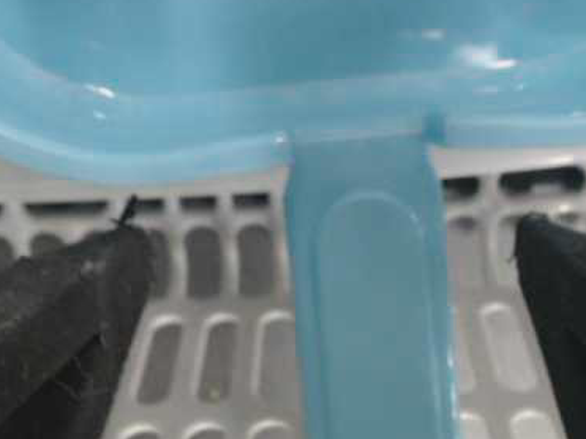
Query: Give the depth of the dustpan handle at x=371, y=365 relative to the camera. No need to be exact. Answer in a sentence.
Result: By my estimate, the dustpan handle at x=371, y=365 is 164 millimetres from the camera.
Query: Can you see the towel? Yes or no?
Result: No
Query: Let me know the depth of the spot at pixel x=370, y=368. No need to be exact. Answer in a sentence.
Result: The scene depth at the spot at pixel x=370, y=368 is 164 millimetres.
